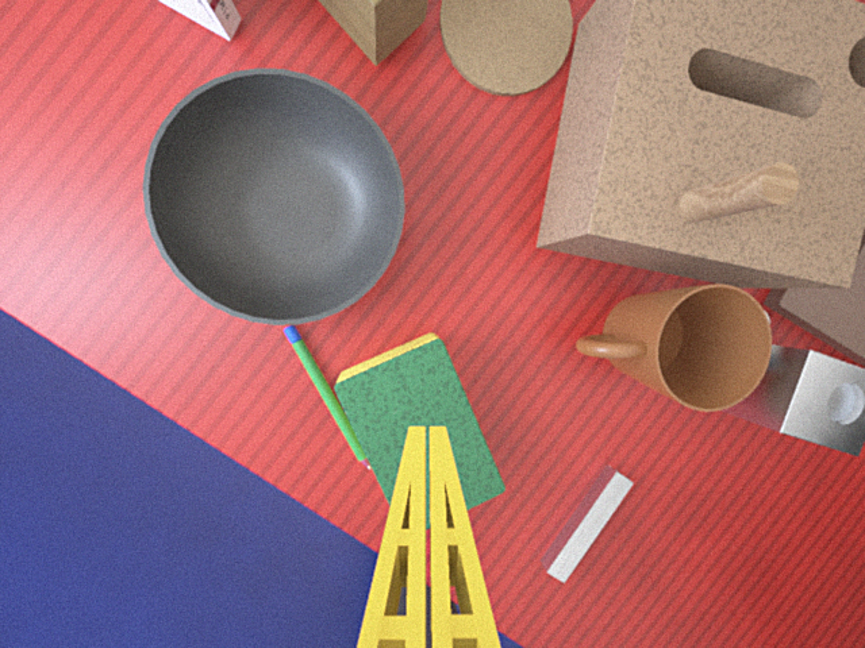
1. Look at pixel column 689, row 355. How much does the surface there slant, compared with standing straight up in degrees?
6
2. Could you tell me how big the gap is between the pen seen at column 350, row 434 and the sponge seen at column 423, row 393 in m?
0.005
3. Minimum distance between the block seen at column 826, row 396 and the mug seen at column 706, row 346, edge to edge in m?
0.037
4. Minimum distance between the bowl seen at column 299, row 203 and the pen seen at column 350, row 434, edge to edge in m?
0.020
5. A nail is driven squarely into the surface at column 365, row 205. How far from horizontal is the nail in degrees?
52
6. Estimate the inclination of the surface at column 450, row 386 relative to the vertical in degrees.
90
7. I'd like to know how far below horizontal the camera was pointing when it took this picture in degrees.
81
